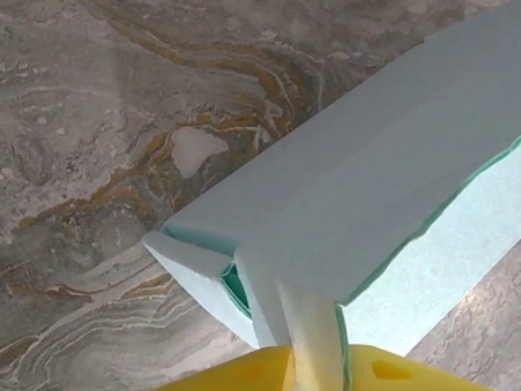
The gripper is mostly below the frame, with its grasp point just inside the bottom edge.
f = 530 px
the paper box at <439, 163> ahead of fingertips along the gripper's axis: 0.030 m.
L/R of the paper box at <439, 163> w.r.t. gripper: Right.
